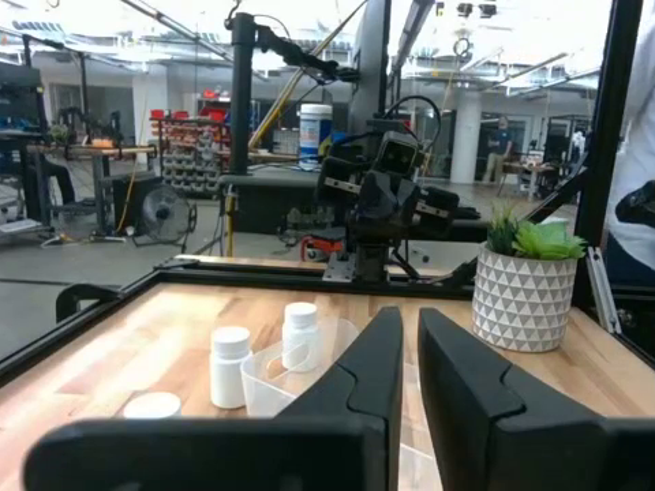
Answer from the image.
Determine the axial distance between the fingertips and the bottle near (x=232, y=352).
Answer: 0.270 m
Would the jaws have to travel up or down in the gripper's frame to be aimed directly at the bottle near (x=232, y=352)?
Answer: Down
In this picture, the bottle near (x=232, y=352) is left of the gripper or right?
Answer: Left
